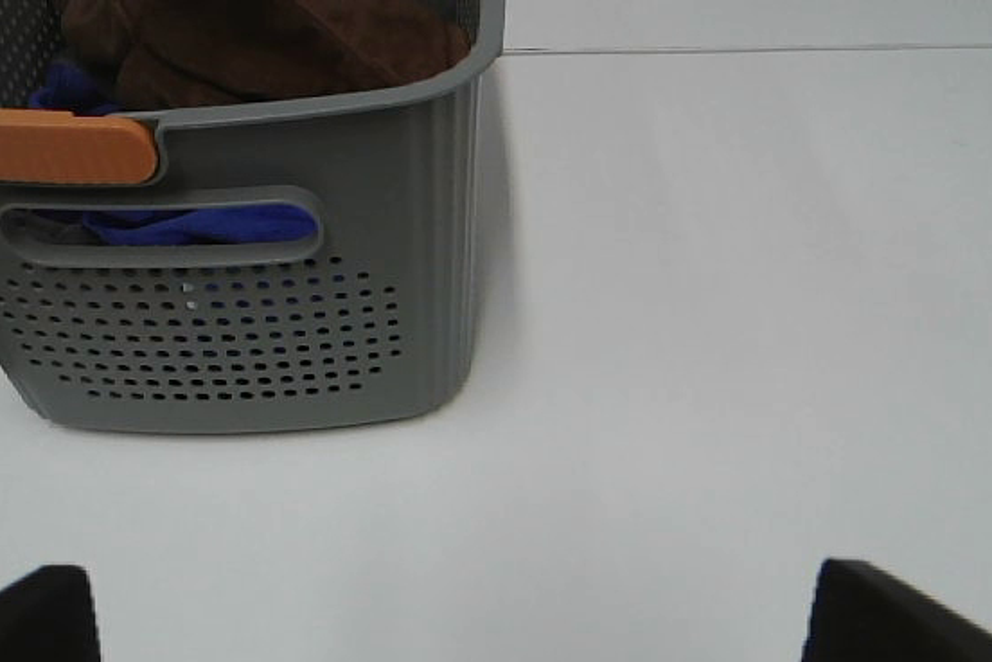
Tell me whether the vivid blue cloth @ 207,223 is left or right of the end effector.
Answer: The vivid blue cloth @ 207,223? left.
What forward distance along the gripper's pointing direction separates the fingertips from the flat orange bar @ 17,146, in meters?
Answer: The flat orange bar @ 17,146: 0.206 meters.
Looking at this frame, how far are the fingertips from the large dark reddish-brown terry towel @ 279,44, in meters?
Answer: The gap is 0.424 meters.
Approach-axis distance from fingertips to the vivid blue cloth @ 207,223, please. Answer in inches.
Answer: Roughly 10.5 inches.
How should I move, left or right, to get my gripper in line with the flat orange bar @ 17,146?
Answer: From what I can see, left.
